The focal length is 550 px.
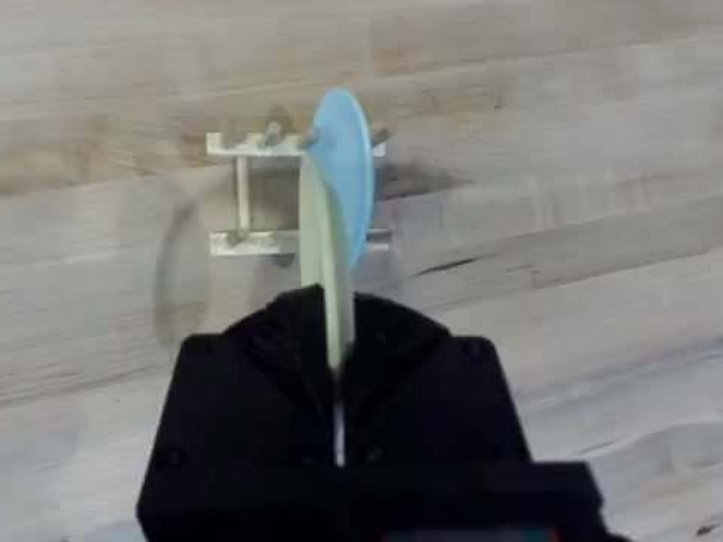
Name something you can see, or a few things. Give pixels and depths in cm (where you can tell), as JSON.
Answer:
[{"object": "dish rack", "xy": [244, 191], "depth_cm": 37.9}, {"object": "pale yellow plate", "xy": [318, 258]}]

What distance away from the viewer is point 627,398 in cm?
47.5

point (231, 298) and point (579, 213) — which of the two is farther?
point (579, 213)

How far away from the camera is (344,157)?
318 mm

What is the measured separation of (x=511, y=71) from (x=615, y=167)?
0.393ft

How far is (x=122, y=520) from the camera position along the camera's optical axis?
371mm

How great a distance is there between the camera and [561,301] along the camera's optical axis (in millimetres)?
456

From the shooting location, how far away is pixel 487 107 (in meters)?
0.436

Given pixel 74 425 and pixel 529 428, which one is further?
pixel 529 428

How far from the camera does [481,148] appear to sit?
435 millimetres

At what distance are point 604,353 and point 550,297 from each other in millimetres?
69

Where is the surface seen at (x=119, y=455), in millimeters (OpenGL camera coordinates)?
(-165, -126, -370)

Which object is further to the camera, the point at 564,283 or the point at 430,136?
the point at 564,283

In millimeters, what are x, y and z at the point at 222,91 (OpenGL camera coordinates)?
(-99, 127, -383)

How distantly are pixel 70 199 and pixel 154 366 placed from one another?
0.415 ft

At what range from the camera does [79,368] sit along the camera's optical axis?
1.187ft

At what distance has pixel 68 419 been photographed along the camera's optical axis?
36.1 centimetres

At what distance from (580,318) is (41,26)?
0.453 meters
